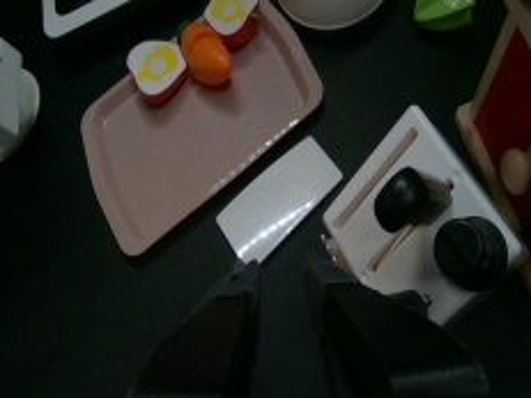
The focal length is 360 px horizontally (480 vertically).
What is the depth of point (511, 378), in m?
0.257
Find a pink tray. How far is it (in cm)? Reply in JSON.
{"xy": [196, 148], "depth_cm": 35.9}
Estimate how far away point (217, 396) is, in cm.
7.2
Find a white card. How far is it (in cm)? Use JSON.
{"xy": [281, 199], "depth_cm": 32.8}
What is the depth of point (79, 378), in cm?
30.5
